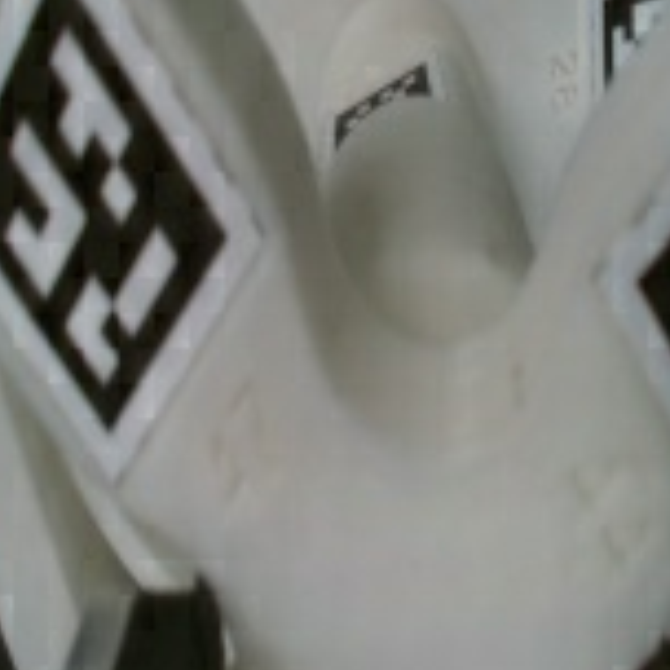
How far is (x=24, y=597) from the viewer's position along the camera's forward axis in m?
0.18

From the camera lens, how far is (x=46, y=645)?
18.9 centimetres

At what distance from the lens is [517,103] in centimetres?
16.0

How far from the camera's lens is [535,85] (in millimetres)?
159

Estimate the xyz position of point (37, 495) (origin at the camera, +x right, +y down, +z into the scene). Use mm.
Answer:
(-73, 22, 178)

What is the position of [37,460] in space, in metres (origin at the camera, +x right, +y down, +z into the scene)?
(-0.072, 0.017, 0.176)

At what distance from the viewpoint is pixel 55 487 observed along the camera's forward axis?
0.589ft

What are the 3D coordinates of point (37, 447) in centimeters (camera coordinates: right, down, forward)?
(-7.2, 1.5, 17.5)

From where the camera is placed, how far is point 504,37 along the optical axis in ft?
0.51

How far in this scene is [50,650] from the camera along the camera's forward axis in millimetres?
190

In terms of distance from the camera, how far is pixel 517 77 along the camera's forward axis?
159 mm

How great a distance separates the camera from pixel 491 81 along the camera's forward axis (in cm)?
15.9
